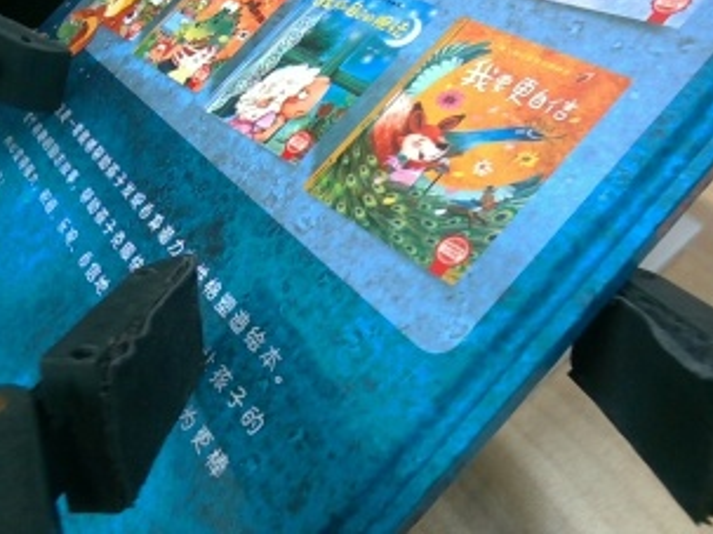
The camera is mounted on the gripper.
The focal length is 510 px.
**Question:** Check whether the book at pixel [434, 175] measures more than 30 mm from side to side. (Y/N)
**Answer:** Y

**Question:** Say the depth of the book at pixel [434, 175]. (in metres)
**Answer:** 0.089 m

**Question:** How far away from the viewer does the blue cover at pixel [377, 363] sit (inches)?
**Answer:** 3.2 in

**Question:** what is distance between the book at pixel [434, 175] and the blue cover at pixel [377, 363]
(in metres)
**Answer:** 0.034 m

